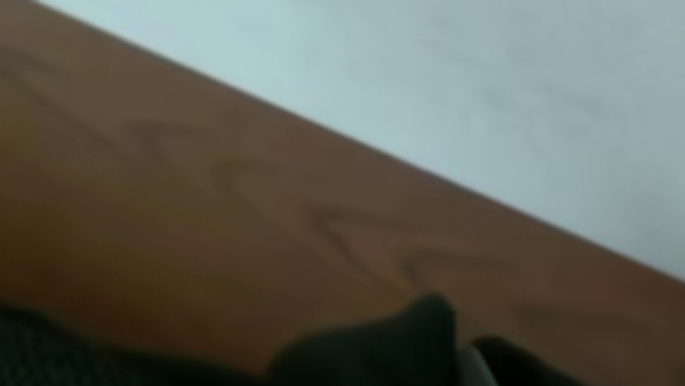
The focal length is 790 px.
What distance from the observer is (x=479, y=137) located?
0.699 metres

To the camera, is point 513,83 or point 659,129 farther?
point 513,83

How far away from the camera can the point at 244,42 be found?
0.788 meters

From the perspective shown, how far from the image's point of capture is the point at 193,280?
0.665 m

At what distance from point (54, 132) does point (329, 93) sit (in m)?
0.266

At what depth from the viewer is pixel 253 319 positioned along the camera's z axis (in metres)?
0.642

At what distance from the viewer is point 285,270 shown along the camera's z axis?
676mm

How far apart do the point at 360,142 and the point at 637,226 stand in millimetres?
278

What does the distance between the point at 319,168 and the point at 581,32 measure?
0.290 metres

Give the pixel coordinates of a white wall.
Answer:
[499,6]

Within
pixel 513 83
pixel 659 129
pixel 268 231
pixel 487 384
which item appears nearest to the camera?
pixel 487 384

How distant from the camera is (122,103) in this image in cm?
81.8

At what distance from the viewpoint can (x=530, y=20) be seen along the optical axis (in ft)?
1.955

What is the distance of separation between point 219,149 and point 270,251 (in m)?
0.138

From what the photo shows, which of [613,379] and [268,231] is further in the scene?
[268,231]

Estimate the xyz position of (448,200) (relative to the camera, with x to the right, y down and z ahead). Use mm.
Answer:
(101, 6, 737)

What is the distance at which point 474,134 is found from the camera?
0.701 metres

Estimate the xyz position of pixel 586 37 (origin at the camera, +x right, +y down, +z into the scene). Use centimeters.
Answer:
(18.7, -11.8, 57.9)
